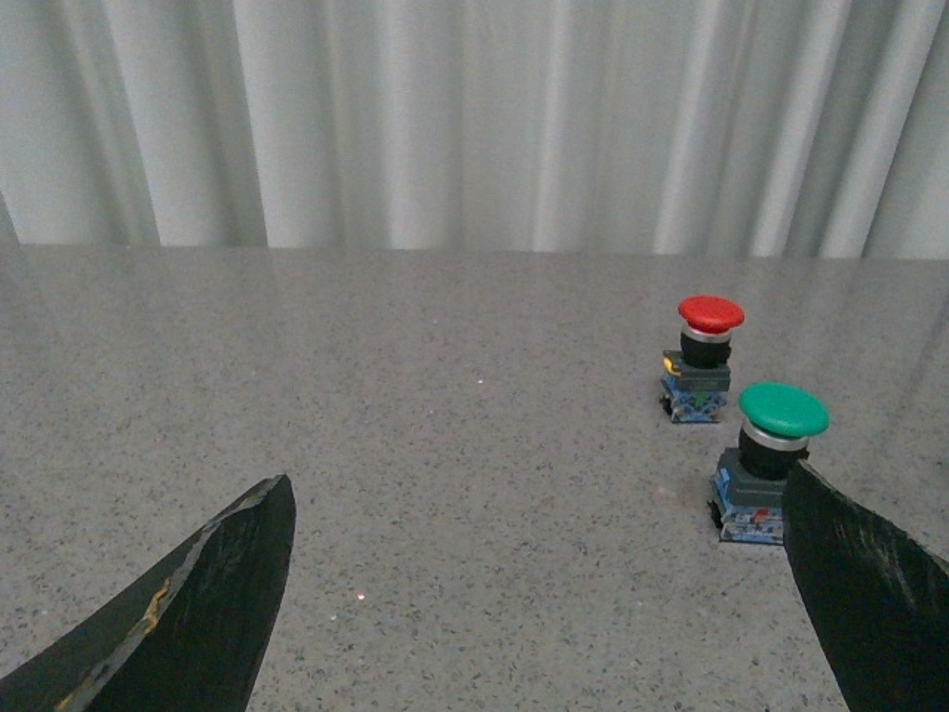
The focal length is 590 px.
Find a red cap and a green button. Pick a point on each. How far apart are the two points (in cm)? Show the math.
Red cap: pixel (709, 315), depth ≈ 35.3 cm
Green button: pixel (782, 408), depth ≈ 26.7 cm
Offset in the image plane ≈ 5.0 cm
Depth offset = 35.3 − 26.7 = 8.6 cm
Straight-line distance = √(offset in the image plane² + depth offset²) = √(5.0² + 8.6²) = 9.9 cm
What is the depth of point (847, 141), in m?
0.632
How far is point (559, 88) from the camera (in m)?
0.601
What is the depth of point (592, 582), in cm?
27.3
